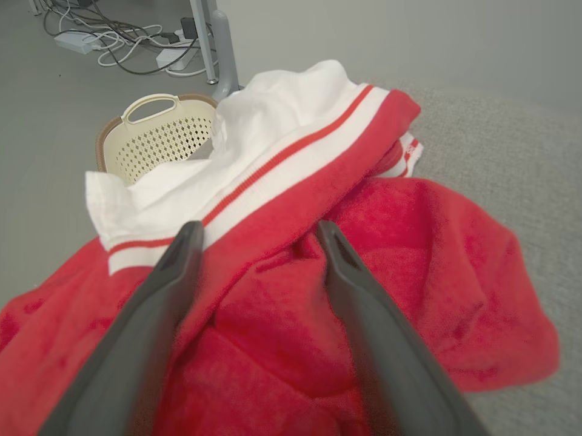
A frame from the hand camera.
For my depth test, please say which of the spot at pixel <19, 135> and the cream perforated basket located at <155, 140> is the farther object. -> the spot at pixel <19, 135>
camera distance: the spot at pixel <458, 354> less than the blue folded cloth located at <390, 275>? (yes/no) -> I don't see a blue folded cloth.
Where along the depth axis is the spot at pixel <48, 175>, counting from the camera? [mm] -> ~735 millimetres
